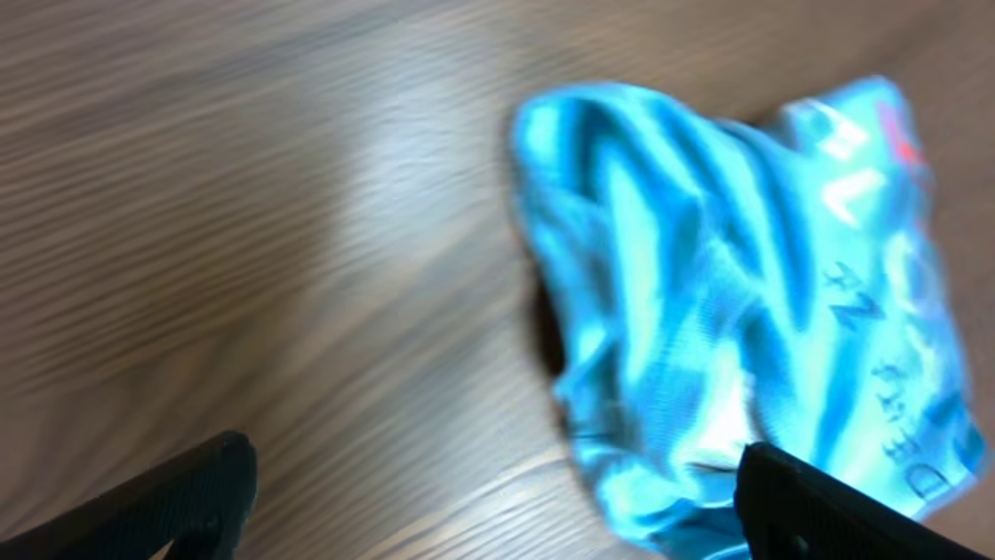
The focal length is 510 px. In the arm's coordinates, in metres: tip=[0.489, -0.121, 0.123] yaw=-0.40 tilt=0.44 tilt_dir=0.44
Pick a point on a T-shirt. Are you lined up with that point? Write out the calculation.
T-shirt: at (747, 296)
Spot straight below the gripper: (406, 320)
Offset right in the image ≈ 0.122 m
Offset up in the image ≈ 0.016 m
Image right, in the arm's axes = (cos(yaw), sin(yaw)) = (cos(-0.40), sin(-0.40)) = (0.921, -0.389)
Image up, in the arm's axes = (-sin(yaw), cos(yaw)) = (0.389, 0.921)
Move = offset right · image right + offset up · image up = 0.122 · (0.921, -0.389) + 0.016 · (0.389, 0.921) = (0.119, -0.033) m
Goal = tip + move = (0.489, -0.121) + (0.119, -0.033) = (0.608, -0.154) m
Distance to move = √(0.119² + (-0.033)²) = 0.123 m
Lined up (within 0.02 m)? 0.123 ≥ 0.02, so no
